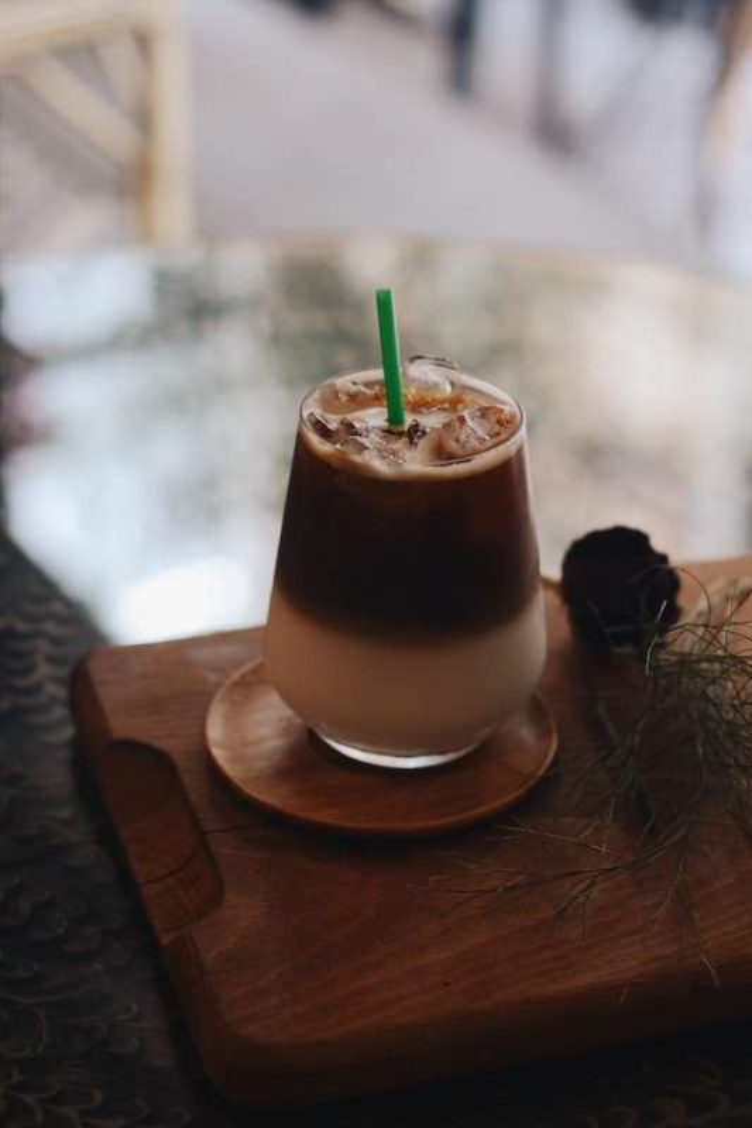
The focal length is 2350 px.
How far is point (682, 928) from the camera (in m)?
0.681
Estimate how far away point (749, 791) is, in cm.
72.6
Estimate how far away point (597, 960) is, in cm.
67.0
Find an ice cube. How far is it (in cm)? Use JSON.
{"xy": [473, 432], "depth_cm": 70.7}
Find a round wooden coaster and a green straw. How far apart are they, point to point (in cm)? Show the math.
Round wooden coaster: pixel (361, 787), depth ≈ 73.3 cm
Green straw: pixel (390, 358), depth ≈ 70.6 cm
Offset in the image plane ≈ 13.2 cm
Depth offset = 73.3 - 70.6 = 2.7 cm
Straight-line distance = √(offset in the image plane² + depth offset²) = √(13.2² + 2.7²) = 13.5 cm
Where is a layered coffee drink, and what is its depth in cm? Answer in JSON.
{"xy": [407, 568], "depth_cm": 70.2}
